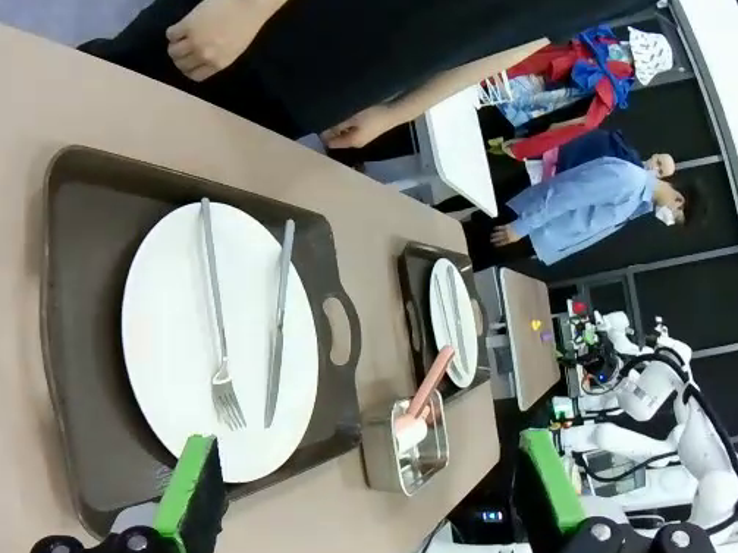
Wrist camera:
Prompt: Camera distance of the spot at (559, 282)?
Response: 4.42m

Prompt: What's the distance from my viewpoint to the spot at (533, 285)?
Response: 2.62m

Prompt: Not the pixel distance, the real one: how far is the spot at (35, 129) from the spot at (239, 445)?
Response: 0.33m

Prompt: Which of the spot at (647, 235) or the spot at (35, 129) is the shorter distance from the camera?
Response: the spot at (35, 129)

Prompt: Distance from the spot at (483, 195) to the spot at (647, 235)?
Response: 3.10m

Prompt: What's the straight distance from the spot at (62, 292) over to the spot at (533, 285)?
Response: 2.51m

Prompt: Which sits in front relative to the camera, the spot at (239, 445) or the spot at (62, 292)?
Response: the spot at (62, 292)

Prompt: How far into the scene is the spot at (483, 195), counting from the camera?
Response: 1.64m

